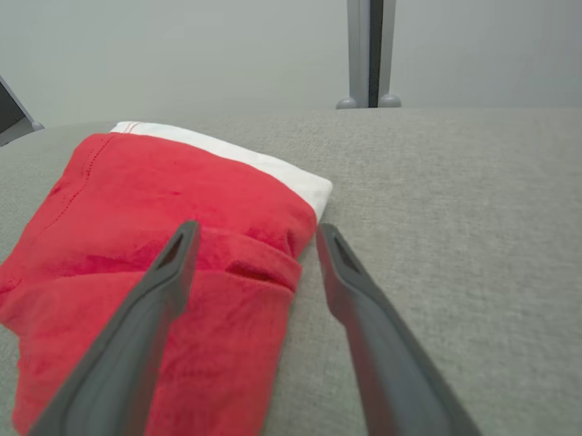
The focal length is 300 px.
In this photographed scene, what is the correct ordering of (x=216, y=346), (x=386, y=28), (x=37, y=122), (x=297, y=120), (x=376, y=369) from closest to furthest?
(x=376, y=369)
(x=216, y=346)
(x=297, y=120)
(x=386, y=28)
(x=37, y=122)

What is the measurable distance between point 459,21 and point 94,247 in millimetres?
572

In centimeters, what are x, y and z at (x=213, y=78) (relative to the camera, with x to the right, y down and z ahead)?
(-16.5, -30.0, 61.7)

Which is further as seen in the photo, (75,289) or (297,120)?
(297,120)

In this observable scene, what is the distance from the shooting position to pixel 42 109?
2.668 feet

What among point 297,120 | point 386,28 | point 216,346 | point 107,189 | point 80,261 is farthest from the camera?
point 386,28

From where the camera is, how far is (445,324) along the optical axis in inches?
5.21

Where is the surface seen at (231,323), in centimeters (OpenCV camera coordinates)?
(-2.2, 3.9, 11.0)

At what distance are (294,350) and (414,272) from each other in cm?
7.0

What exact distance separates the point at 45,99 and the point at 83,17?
344mm

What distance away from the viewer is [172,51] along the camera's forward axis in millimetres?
592

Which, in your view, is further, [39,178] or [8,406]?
[39,178]

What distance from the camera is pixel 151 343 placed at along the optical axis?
2.58 inches

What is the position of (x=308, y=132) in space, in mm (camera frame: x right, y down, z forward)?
(16, -79, 274)

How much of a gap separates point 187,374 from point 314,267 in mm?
84

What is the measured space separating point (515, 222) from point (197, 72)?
634 mm

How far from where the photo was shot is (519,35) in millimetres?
452

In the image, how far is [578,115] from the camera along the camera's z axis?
0.787 feet

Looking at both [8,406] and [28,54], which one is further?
[28,54]

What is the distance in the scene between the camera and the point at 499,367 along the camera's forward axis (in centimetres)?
11.9

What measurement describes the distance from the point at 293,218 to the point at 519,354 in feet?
0.349

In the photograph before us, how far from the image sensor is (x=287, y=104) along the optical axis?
61.9 cm

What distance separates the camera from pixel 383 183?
0.671ft
